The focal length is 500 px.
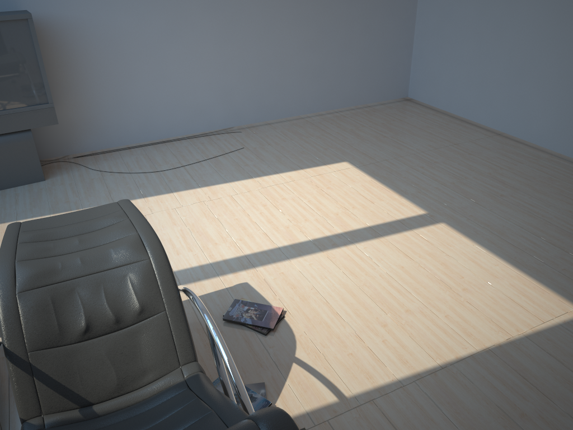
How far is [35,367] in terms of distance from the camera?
6.38ft

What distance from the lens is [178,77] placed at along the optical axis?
528 centimetres

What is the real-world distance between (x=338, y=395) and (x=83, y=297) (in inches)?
49.9

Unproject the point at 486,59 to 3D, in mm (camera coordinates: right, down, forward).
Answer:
(2203, -1716, 5465)

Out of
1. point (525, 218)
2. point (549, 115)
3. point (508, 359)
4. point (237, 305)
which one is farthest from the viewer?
point (549, 115)

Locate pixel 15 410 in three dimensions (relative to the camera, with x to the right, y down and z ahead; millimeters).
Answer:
(-1289, 927, 2359)

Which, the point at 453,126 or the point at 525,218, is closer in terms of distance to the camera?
the point at 525,218

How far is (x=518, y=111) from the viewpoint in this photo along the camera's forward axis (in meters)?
5.25

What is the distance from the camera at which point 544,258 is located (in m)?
3.39

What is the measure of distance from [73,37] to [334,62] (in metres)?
2.94

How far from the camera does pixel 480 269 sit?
3295 mm

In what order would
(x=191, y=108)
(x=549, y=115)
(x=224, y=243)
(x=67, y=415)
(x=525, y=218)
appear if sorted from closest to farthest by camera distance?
1. (x=67, y=415)
2. (x=224, y=243)
3. (x=525, y=218)
4. (x=549, y=115)
5. (x=191, y=108)

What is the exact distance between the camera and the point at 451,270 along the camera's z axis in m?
3.29

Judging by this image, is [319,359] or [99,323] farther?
[319,359]

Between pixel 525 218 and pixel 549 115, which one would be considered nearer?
pixel 525 218

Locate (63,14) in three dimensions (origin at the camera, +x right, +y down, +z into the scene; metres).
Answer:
(-2.05, -1.85, 4.57)

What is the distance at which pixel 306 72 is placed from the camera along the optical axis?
5939mm

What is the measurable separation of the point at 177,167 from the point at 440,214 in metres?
2.53

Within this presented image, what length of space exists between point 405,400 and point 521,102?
3.98m

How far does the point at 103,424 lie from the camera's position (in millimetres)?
1852

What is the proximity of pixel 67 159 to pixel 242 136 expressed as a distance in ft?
6.09

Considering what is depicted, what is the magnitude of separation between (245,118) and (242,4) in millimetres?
1247

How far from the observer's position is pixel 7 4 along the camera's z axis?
4347 mm
